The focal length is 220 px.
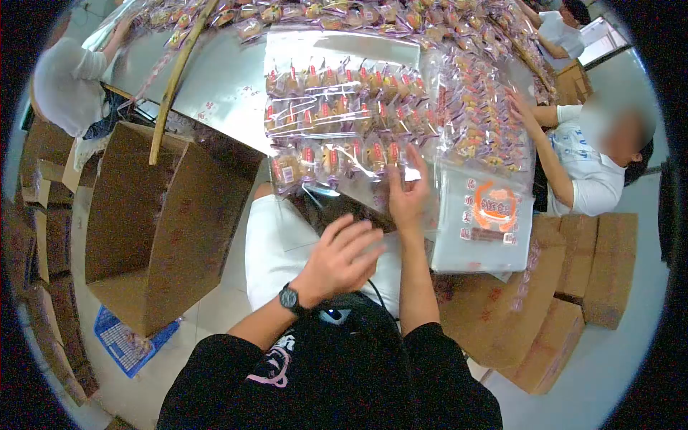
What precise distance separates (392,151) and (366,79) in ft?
0.524

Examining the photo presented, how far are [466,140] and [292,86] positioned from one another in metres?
0.385

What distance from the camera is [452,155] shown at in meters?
0.473

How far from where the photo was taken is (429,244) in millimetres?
454

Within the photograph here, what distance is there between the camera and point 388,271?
0.533 m

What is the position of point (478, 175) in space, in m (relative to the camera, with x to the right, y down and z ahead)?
(0.350, -0.095, 0.470)

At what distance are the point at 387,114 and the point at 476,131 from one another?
23.6cm

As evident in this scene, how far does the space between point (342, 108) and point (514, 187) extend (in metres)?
0.531

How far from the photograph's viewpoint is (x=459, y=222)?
0.464m

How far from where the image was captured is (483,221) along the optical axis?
477 millimetres

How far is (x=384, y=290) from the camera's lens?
1.629ft

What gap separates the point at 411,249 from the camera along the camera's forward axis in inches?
14.41

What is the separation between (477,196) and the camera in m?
0.472

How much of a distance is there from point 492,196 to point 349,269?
0.450 meters

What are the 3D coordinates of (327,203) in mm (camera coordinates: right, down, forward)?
(-23, -18, 431)

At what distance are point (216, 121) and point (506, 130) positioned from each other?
704mm

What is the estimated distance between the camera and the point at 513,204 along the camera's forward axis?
495 mm

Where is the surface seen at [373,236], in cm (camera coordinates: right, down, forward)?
(4.8, 3.4, 31.3)
